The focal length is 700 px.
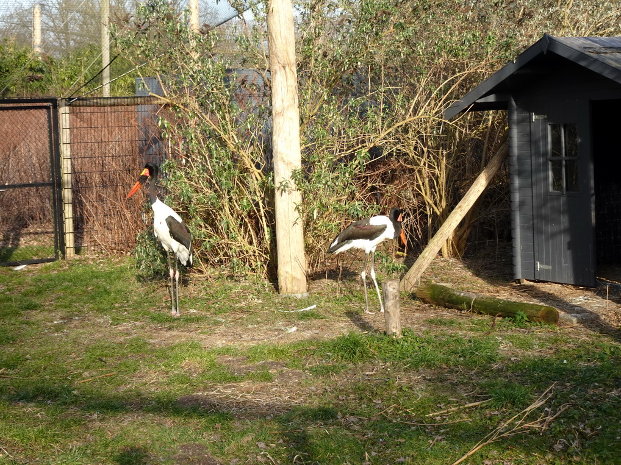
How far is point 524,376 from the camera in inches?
248

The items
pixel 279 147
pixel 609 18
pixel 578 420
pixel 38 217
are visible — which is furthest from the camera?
pixel 38 217

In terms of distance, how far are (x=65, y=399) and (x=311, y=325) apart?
10.4 ft

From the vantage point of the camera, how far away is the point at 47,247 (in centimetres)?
1377

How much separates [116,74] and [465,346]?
59.4ft

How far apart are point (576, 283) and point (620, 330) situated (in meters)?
1.89

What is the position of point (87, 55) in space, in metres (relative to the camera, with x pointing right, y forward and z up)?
(-6.78, 21.26, 5.38)

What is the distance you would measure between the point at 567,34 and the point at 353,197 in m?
4.47

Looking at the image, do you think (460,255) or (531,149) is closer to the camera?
(531,149)

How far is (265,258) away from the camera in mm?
10321

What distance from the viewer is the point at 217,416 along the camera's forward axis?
5695 mm

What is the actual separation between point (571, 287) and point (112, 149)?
340 inches

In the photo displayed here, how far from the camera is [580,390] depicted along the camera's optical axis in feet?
19.3

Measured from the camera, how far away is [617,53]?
872 centimetres

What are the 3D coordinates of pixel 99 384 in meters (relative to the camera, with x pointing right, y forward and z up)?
(-1.99, 6.59, -1.44)

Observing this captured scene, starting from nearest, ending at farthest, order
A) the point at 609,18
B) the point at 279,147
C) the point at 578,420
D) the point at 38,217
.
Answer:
the point at 578,420
the point at 279,147
the point at 609,18
the point at 38,217

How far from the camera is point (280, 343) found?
7691 millimetres

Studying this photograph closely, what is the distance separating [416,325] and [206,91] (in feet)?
14.0

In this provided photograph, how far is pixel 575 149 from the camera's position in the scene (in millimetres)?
9333

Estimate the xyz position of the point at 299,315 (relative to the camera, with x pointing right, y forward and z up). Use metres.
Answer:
(-0.14, 8.89, -1.06)

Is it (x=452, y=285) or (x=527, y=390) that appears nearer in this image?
(x=527, y=390)

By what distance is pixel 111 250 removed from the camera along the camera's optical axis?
1292cm

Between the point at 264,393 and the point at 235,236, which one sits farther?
the point at 235,236
